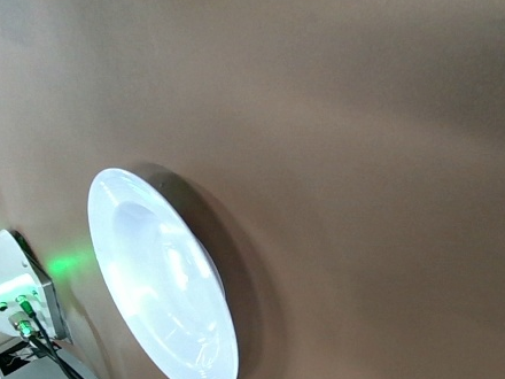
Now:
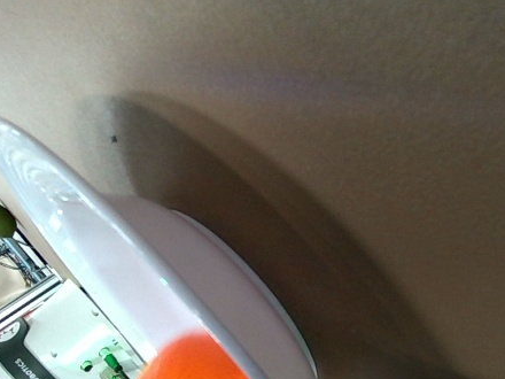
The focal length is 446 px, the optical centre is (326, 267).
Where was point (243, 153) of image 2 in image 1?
[231, 221]
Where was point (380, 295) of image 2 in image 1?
[263, 280]
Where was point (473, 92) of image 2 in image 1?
[295, 235]
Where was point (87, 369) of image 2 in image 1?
[2, 309]
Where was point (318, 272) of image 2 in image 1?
[243, 268]
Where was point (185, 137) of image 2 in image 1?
[207, 204]
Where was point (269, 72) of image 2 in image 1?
[249, 207]
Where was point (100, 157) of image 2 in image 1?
hidden
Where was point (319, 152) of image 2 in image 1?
[257, 232]
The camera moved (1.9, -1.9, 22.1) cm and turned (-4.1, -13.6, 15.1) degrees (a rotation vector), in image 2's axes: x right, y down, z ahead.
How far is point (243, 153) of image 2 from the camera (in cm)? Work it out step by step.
Match in image 1: (231, 221)
Lens distortion: small
With the camera's turn undone = (231, 221) rotated by (4.1, 13.6, -15.1) degrees = (324, 202)
Parallax in x = 324 - 243 = 81 px
Pixels from centre = 324 - 326 = -2 px
Depth = (focal length * move right - pixels from centre * move ahead) / parallax = (446 * 1.9 - (-2) * 22.1) / 81 = (847.4 - (-44.2)) / 81 = 891.6 / 81 = 11.0 cm
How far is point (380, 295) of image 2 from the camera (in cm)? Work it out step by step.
Match in image 1: (263, 280)
Lens distortion: small
With the camera's turn undone = (263, 280) rotated by (4.1, 13.6, -15.1) degrees = (370, 250)
Parallax in y = 250 - 295 = -45 px
Pixels from centre = 250 - 267 = -17 px
Depth = (focal length * move down - pixels from centre * move ahead) / parallax = (446 * (-1.9) - (-17) * 22.1) / (-45) = (-847.4 - (-375.7)) / (-45) = -471.7 / (-45) = 10.5 cm
